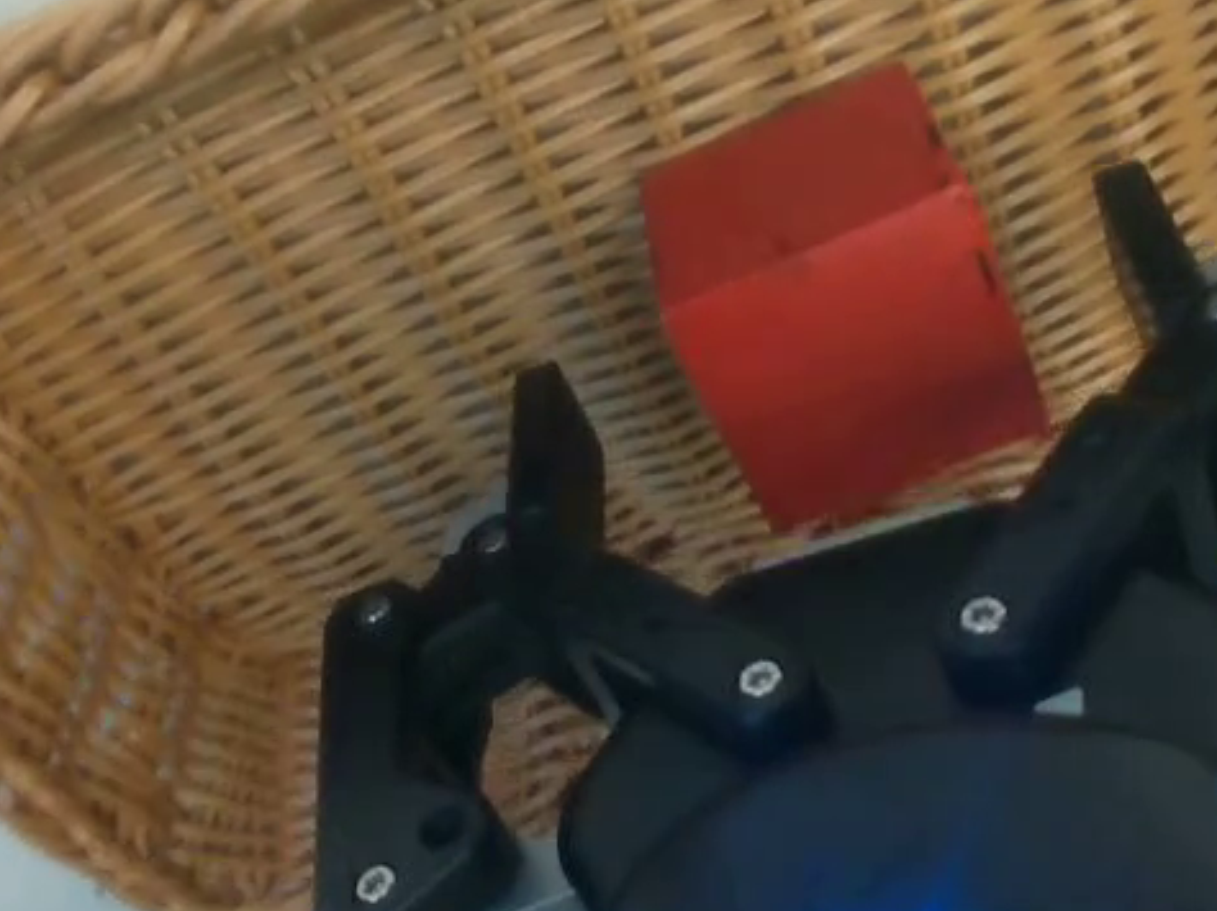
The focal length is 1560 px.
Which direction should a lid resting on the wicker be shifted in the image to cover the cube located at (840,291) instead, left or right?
Right.

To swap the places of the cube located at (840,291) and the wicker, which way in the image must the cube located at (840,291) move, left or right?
Left.

